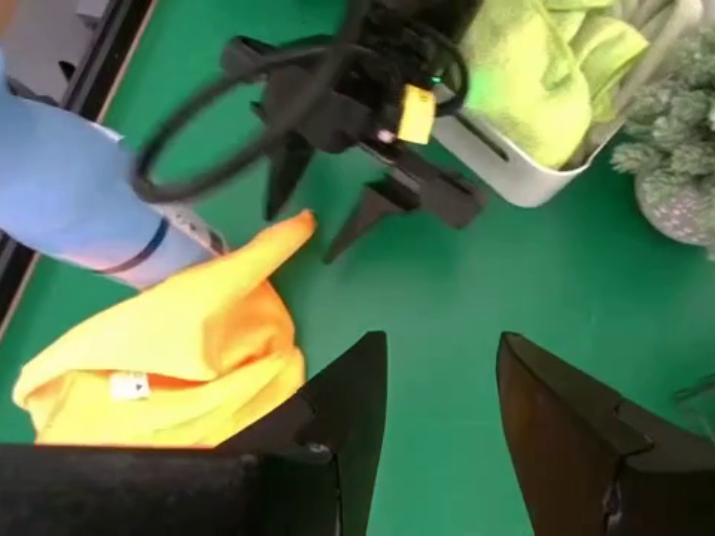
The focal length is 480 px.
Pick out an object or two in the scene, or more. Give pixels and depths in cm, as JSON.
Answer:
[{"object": "small white tag", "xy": [128, 389], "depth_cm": 28.6}]

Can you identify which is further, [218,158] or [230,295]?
[218,158]

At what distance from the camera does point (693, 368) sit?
0.325 metres

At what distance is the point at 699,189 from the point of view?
0.275m

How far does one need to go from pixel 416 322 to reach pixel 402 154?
12.8 centimetres

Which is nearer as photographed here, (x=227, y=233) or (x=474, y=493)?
(x=474, y=493)

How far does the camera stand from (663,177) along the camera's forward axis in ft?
0.897

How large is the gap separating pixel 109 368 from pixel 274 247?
11.7 centimetres

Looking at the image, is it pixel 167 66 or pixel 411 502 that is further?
pixel 167 66

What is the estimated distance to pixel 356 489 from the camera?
7.3cm

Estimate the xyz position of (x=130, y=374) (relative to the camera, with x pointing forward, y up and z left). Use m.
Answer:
(0.288, -0.062, 0.133)

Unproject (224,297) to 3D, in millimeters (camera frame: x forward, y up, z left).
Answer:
(285, -17, 77)

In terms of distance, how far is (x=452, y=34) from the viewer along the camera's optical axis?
0.252 m

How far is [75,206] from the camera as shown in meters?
0.190

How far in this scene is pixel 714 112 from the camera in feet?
0.790

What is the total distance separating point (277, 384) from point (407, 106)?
0.199 meters

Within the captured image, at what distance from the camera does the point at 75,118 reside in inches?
7.72

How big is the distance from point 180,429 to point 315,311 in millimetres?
117
